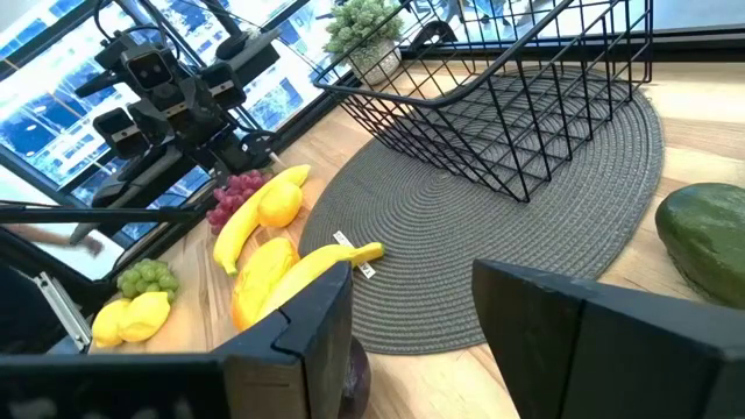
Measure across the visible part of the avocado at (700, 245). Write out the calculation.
Physical span ≈ 5.4 cm
Edge pixels: (700, 184), (700, 291)
Span in the image = 291 - 184 = 107 px
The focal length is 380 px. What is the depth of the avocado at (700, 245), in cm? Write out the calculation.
Distance = focal length * physical span / span in the image = 380 * 5.4 / 107 = 19.2 cm
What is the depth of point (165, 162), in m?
1.035
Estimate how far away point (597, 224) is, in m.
0.262
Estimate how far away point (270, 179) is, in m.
0.617
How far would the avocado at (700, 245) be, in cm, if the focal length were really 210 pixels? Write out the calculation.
Distance = focal length * physical span / span in the image = 210 * 5.4 / 107 = 10.6 cm
